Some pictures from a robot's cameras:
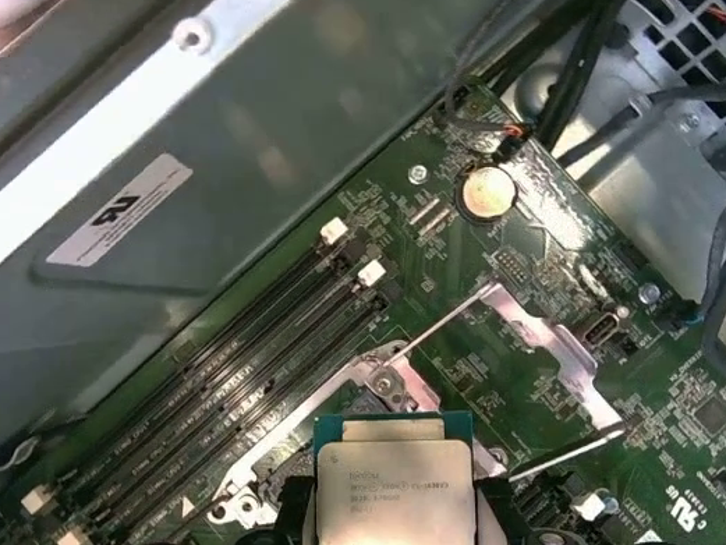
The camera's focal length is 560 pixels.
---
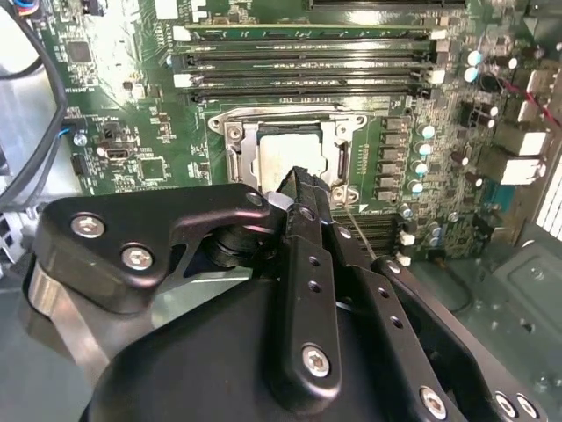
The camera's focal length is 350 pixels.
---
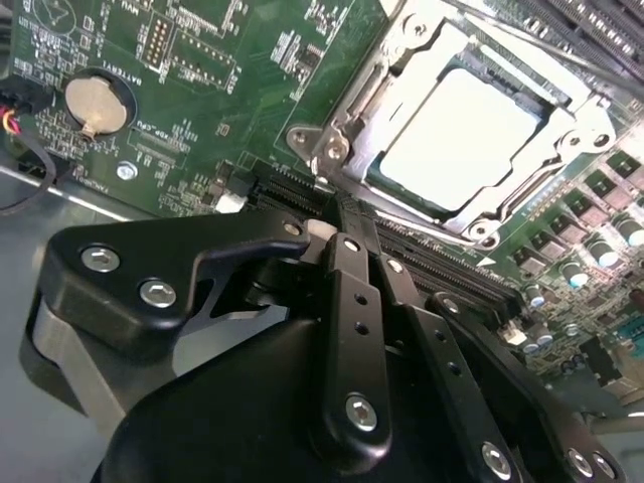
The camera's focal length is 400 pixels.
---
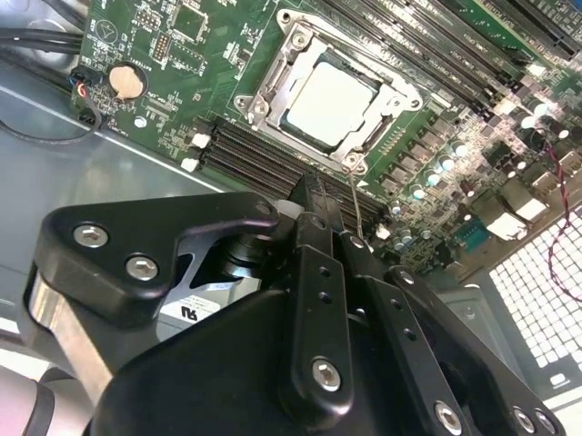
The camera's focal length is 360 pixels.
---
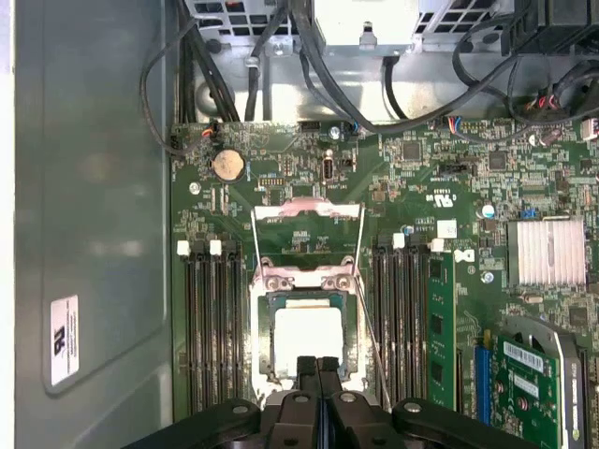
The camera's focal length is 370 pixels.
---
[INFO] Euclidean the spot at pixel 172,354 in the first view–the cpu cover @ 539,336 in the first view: 14.4 centimeters
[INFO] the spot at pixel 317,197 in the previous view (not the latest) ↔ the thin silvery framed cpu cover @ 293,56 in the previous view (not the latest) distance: 10.5 centimeters
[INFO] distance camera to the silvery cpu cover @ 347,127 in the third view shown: 13.7 centimeters
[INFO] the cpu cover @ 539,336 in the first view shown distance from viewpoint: 21.4 centimeters
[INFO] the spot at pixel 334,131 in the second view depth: 22.4 centimeters
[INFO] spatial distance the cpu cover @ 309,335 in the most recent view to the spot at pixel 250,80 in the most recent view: 18.2 centimeters
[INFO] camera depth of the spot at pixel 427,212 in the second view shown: 26.6 centimeters
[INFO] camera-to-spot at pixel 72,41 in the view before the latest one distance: 21.8 centimeters
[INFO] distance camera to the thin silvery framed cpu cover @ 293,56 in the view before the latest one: 20.6 centimeters
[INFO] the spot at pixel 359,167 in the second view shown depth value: 24.4 centimeters
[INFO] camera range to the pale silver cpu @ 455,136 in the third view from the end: 13.6 centimeters
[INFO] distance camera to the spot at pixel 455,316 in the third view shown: 11.2 centimeters
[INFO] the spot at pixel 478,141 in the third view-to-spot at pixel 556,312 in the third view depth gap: 6.6 centimeters
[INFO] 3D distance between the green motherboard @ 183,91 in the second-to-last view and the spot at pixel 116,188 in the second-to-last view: 7.2 centimeters
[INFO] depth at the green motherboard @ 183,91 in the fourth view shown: 22.5 centimeters
